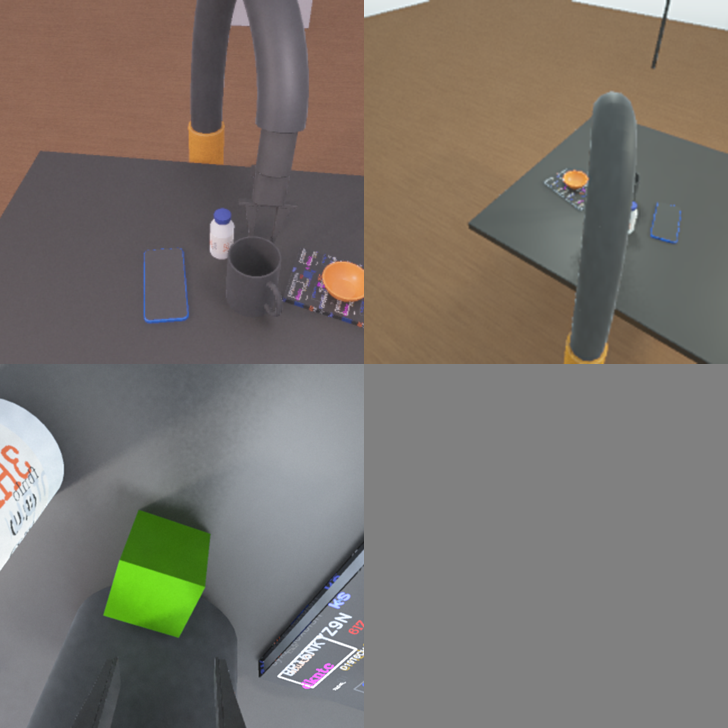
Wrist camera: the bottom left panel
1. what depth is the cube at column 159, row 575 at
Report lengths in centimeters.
Roughly 13.2 centimeters.
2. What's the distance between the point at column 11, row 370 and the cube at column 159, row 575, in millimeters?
~81 millimeters
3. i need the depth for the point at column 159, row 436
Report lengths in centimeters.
Looks like 13.4 centimeters.
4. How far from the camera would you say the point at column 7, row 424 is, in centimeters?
I'd say 12.3 centimeters.
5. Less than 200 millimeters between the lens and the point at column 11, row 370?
Yes
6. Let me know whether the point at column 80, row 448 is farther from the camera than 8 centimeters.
Yes
